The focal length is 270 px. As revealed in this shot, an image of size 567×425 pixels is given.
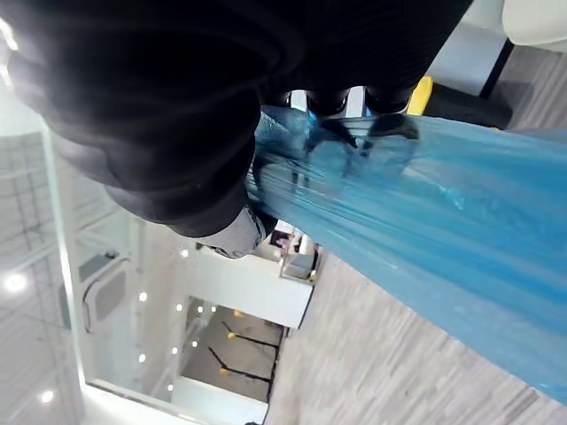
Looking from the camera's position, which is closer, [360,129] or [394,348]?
[360,129]

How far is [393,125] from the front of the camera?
0.081 metres

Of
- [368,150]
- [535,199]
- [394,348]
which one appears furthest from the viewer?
[394,348]

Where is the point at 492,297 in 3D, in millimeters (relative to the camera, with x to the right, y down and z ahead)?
(48, 17, 59)

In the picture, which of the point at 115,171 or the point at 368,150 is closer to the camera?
the point at 115,171

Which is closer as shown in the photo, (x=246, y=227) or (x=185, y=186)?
(x=185, y=186)

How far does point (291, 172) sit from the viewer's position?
87mm

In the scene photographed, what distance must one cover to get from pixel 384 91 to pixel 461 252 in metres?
0.055

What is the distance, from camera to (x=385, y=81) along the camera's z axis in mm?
79

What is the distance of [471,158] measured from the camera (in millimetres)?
64

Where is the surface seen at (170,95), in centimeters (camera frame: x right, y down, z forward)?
(-1.7, -2.1, 4.3)

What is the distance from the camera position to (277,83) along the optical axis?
6.4cm

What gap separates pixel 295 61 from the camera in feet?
0.181

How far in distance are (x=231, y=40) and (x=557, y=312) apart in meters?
0.077

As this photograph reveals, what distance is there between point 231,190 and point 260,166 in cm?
2.0

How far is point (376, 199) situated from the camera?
74 millimetres

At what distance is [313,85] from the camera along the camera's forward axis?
0.073 meters

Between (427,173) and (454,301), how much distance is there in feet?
0.107

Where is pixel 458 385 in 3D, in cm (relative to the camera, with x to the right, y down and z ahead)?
(63.3, 56.7, 92.6)

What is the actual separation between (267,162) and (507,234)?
6.7cm

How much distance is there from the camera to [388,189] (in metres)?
0.073

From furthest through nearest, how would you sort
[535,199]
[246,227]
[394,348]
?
[394,348] → [246,227] → [535,199]
